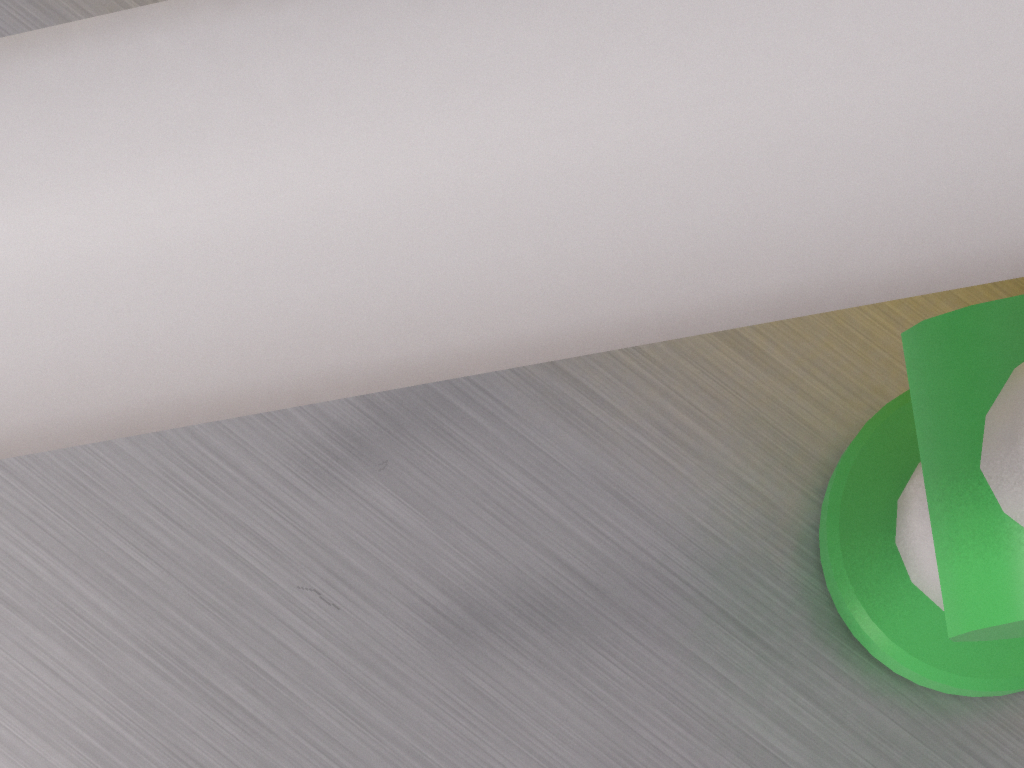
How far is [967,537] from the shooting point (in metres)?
0.940

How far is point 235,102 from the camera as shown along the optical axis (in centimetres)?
46.6

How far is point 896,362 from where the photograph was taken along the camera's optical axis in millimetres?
1165

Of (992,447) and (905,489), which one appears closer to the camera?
(992,447)

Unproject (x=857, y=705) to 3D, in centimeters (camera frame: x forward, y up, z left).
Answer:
(114.5, -11.5, -12.4)

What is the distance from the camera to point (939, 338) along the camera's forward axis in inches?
37.36

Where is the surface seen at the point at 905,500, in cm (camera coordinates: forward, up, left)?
(109.8, -4.0, -13.6)

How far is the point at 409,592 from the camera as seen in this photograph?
115.1 centimetres

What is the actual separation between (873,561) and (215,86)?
0.679 meters

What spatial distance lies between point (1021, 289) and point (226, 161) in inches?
29.15

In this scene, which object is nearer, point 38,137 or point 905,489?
point 38,137

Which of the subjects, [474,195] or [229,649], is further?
[229,649]

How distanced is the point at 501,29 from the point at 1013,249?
0.259ft

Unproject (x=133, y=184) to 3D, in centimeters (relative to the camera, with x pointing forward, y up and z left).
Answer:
(47.0, 2.9, 5.6)

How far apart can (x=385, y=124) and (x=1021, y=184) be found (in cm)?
9.1

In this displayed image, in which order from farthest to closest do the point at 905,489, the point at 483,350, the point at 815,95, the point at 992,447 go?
1. the point at 905,489
2. the point at 992,447
3. the point at 483,350
4. the point at 815,95

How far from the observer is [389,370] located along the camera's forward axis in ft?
1.579

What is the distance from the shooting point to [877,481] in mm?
1123

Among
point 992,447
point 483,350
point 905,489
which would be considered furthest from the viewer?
point 905,489

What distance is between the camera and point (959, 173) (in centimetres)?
43.8

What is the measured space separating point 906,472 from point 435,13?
0.684m

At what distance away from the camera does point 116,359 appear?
48.1 cm

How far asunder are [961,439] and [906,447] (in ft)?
0.600
